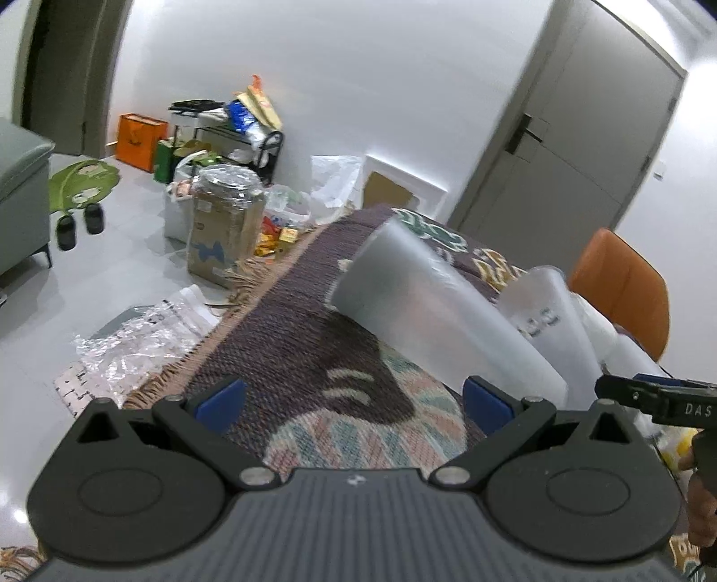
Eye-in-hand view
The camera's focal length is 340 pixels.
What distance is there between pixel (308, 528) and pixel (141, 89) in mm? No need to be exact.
I get 2551mm.
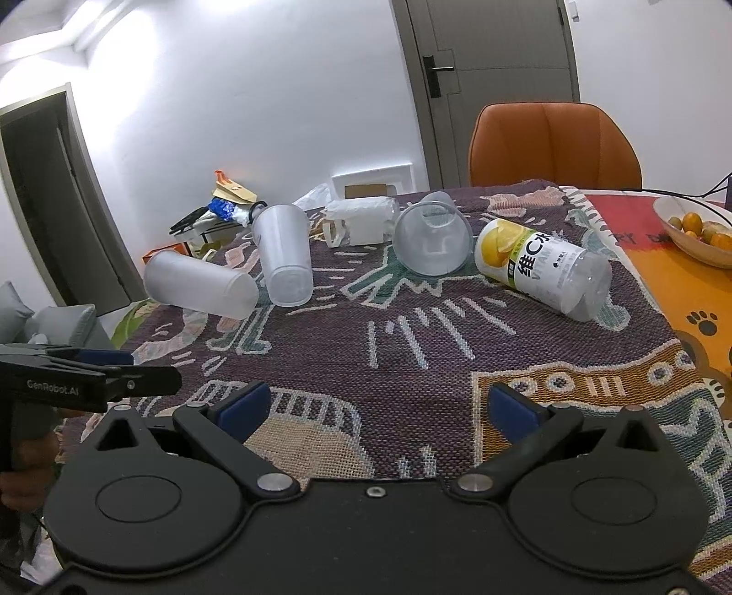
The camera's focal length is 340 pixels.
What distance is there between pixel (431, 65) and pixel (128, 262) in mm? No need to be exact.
I get 2578mm.
